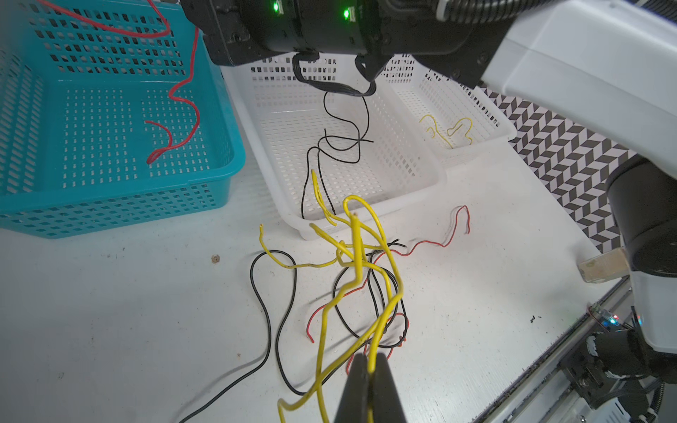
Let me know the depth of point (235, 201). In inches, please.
Approximately 14.6 inches
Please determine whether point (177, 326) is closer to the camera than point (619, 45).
No
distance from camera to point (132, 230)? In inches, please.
Approximately 12.1 inches
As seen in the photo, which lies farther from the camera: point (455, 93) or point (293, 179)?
Point (455, 93)
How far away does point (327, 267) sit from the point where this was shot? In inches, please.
Approximately 14.4 inches
